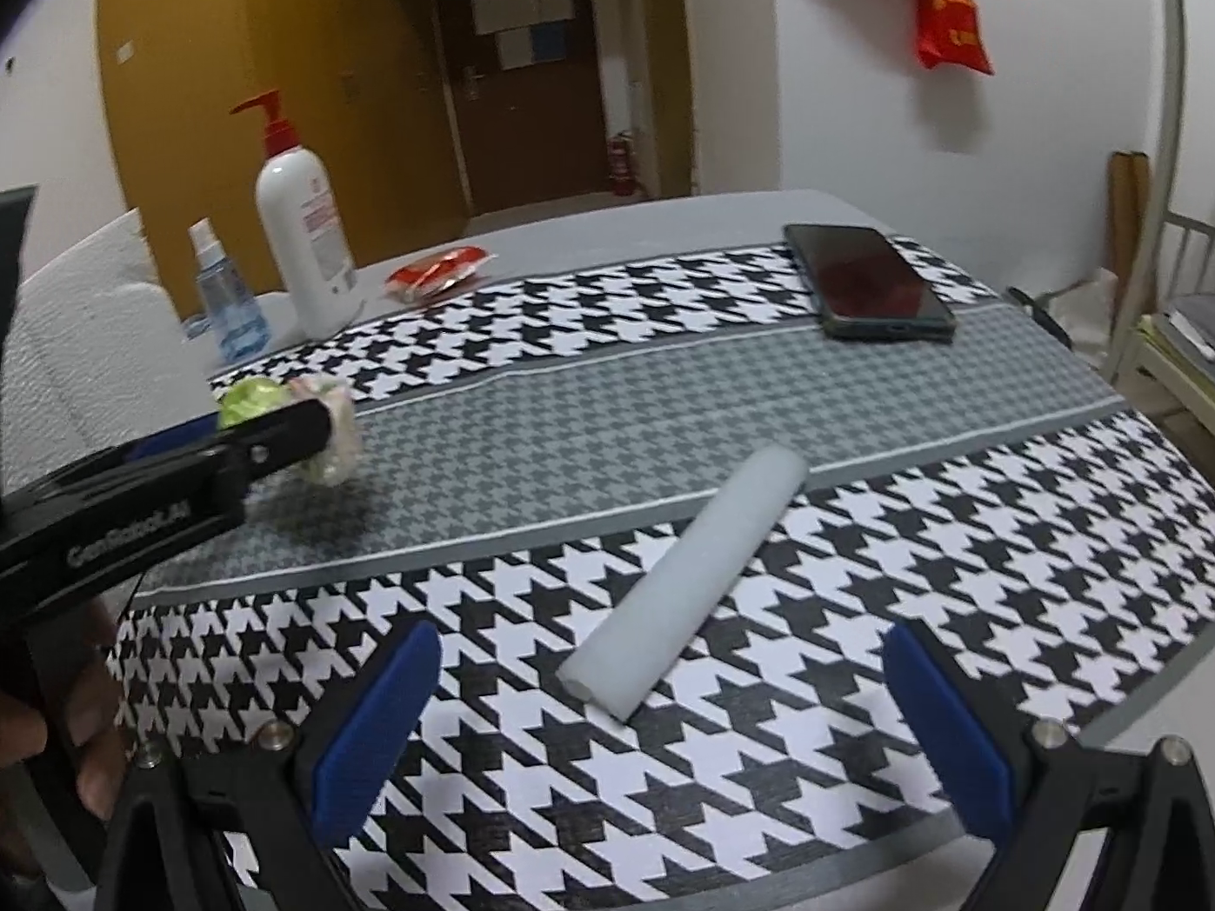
Operator: The gripper is over the pack and must go to the white foam cylinder near column 703, row 572. Which way across the image should it move, right or left?
Robot: right
Operator: Would a gripper nudging the pack straight to the image's closest side edge push it left or right?
Robot: left
